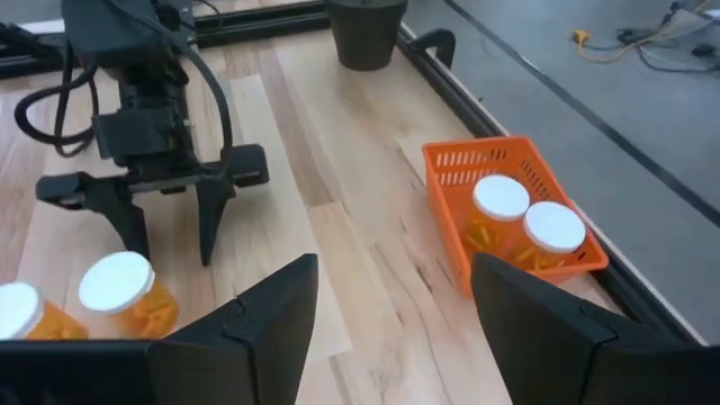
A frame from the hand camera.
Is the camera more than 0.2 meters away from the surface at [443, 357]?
yes
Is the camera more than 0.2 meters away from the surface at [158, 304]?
yes
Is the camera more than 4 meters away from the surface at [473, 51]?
no
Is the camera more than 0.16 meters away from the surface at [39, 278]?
yes
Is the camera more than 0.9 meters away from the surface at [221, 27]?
no
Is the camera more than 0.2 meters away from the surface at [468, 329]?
yes
